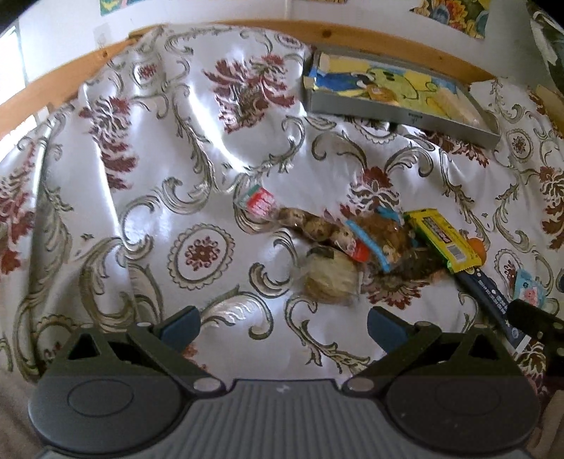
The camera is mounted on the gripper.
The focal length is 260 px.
Input: Would point (x=294, y=406) be farther from the viewpoint than point (x=177, y=240)?
(A) No
(B) Yes
Output: A
Input: From where this photo was taken, how far away is point (x=325, y=100)?
(A) 73.9 cm
(B) 35.3 cm
(C) 16.8 cm
(D) 8.0 cm
Output: B
Input: Any idea how far point (x=177, y=240) is from point (x=325, y=100)?
(A) 29.4 cm
(B) 48.0 cm
Output: A
Input: Camera distance of point (x=224, y=172)?
(A) 52.5 cm
(B) 14.9 cm
(C) 98.8 cm
(D) 27.9 cm
Output: D
Input: Tell me how far it is between point (x=297, y=273) and point (x=195, y=105).
(A) 24.5 cm
(B) 11.1 cm
(C) 5.1 cm
Output: A
Input: Estimate the depth separation of point (x=195, y=105) relative to point (x=220, y=258).
(A) 3.1 cm
(B) 7.2 cm
(C) 4.7 cm
(D) 10.9 cm
Output: C
Input: For the log: distance between point (x=294, y=406) and point (x=220, y=258)?
(A) 19.9 cm
(B) 11.3 cm
Output: A
Input: How far back from the lens is point (x=297, y=273)?
(A) 24.4 cm
(B) 13.8 cm
Output: A
